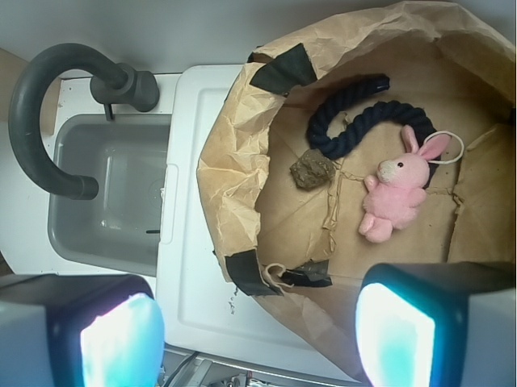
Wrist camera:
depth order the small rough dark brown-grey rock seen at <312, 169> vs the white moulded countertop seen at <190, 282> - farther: The white moulded countertop
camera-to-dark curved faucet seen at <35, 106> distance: 7 in
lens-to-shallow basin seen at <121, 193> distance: 15 in
